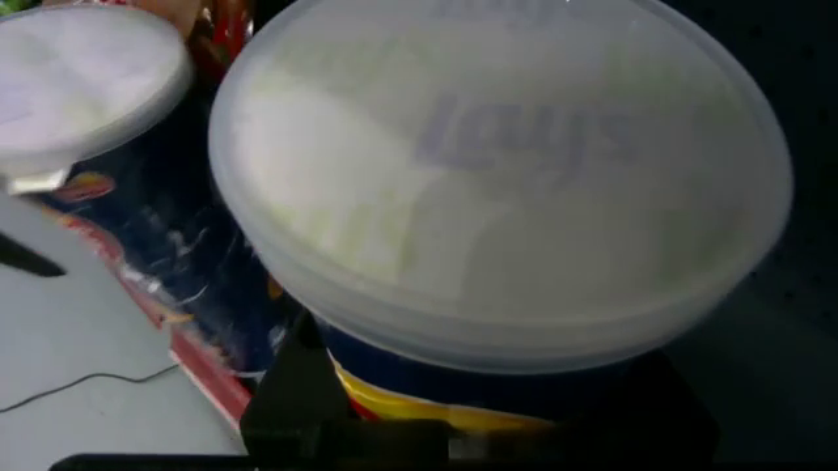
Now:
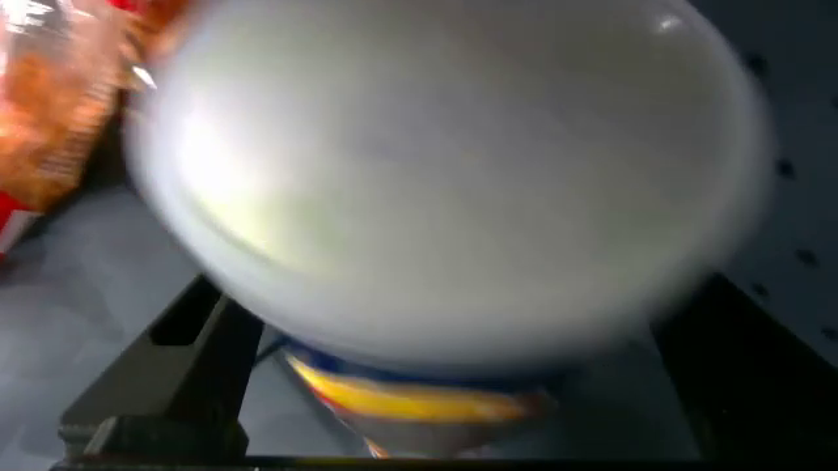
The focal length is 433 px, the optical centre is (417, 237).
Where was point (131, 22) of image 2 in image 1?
out of view
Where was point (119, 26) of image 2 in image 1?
out of view
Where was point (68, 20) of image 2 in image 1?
out of view
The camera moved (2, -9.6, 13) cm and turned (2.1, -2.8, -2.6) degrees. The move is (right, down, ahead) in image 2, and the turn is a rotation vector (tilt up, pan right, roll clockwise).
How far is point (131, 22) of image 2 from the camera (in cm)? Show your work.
Match in image 1: out of view, so can't triangulate
Estimated depth ≈ 24.4 cm
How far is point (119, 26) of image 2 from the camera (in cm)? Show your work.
Match in image 1: out of view, so can't triangulate
Estimated depth ≈ 24.0 cm
